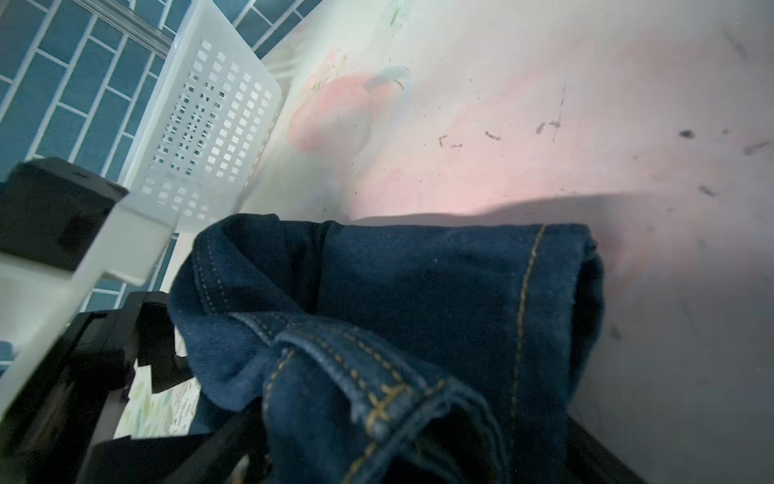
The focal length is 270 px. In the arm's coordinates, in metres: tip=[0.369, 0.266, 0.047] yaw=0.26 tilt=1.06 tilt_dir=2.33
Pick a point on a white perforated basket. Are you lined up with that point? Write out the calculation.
White perforated basket: at (210, 125)
Spot straight below the gripper: (443, 401)
Offset right in the image ≈ -0.229 m
Offset up in the image ≈ 0.247 m
Image right, in the arm's axes = (cos(yaw), sin(yaw)) = (cos(0.26), sin(0.26)) = (0.966, 0.257)
Image up, in the arm's axes = (-sin(yaw), cos(yaw)) = (-0.257, 0.966)
Move = offset right · image right + offset up · image up = -0.229 · (0.966, 0.257) + 0.247 · (-0.257, 0.966) = (-0.285, 0.180) m
New position = tip + move = (0.369, 0.266) + (-0.285, 0.180) = (0.084, 0.446) m
Length of the move = √((-0.285)² + 0.180²) = 0.337 m
Lined up (within 0.02 m)? 0.337 ≥ 0.02, so no
